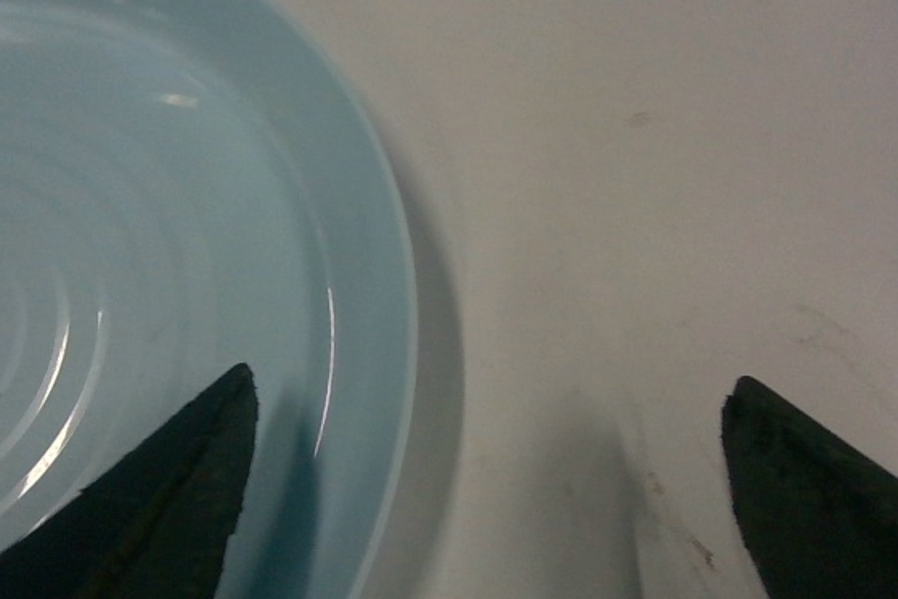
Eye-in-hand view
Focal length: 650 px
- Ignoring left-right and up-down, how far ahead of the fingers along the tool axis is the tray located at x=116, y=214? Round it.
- Roughly 0.04 m ahead of the tips.
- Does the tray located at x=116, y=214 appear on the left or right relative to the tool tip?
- From what I can see, left.
